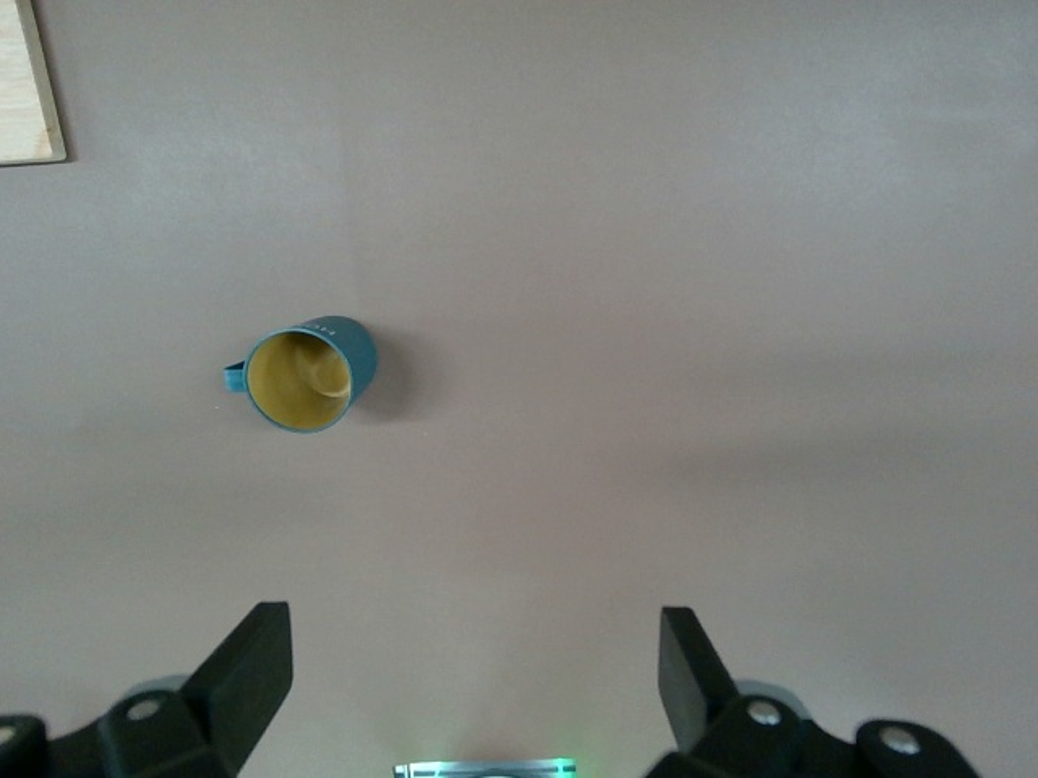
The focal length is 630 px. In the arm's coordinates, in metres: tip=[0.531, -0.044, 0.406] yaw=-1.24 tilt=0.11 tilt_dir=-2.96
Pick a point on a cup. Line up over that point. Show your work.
Cup: at (308, 371)
Going straight down, the gripper lands at: (513, 356)
Offset right in the picture ≈ -0.182 m
Offset up in the picture ≈ -0.009 m
Picture right, in the arm's axes = (cos(yaw), sin(yaw)) = (cos(-1.24), sin(-1.24)) = (0.325, -0.946)
Picture up, in the arm's axes = (-sin(yaw), cos(yaw)) = (0.946, 0.325)
Move = offset right × picture right + offset up × picture up = -0.182 × (0.325, -0.946) + (-0.009) × (0.946, 0.325) = (-0.068, 0.169) m
Goal = tip + move = (0.531, -0.044) + (-0.068, 0.169) = (0.463, 0.125) m
Distance to move = √((-0.068)² + 0.169²) = 0.182 m
Lined up already (within 0.02 m)? 0.182 ≥ 0.02, so no
